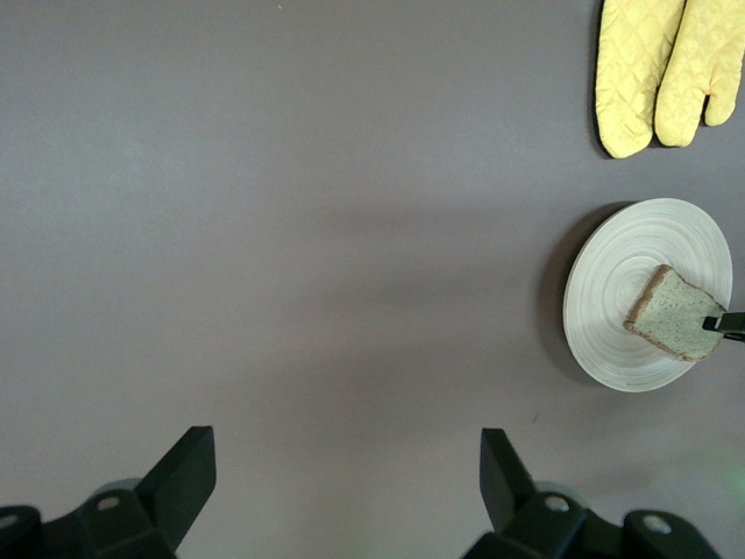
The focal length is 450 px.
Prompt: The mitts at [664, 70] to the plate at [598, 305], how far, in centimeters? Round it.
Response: 35 cm

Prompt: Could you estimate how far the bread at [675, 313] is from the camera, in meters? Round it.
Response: 0.72 m

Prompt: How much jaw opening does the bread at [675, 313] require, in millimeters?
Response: 113 mm

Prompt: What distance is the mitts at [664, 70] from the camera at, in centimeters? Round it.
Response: 64 cm

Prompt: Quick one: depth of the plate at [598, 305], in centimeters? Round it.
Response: 70 cm

